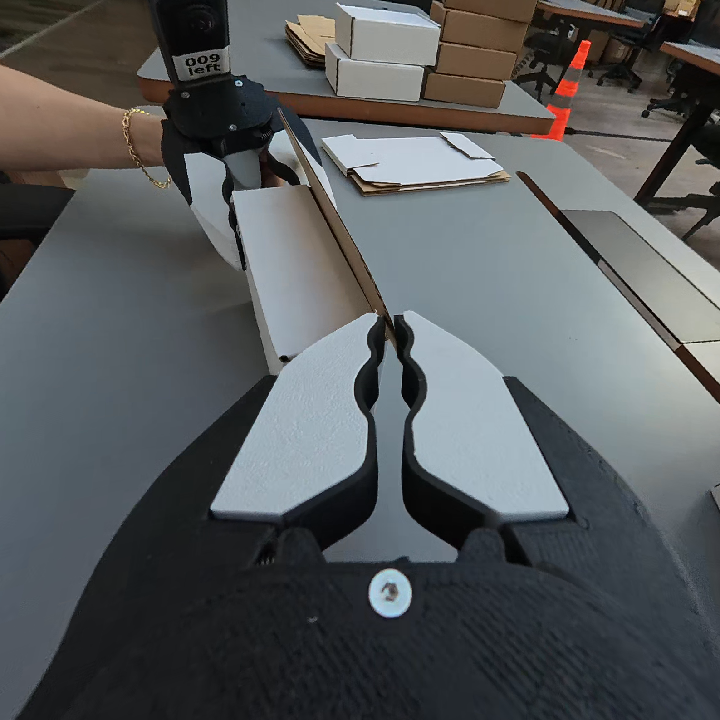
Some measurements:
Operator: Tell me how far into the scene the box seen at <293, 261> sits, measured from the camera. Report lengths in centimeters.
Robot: ~21.1 cm.
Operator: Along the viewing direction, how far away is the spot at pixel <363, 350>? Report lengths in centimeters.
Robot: ~10.5 cm.
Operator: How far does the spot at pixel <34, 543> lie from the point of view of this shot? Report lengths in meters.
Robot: ~0.213 m.
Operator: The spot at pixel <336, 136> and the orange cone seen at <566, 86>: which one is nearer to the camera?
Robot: The spot at pixel <336, 136>.
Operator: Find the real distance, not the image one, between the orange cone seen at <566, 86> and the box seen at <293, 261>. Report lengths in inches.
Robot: ~96.8 in.
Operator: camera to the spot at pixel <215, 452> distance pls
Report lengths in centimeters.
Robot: ~7.9 cm.
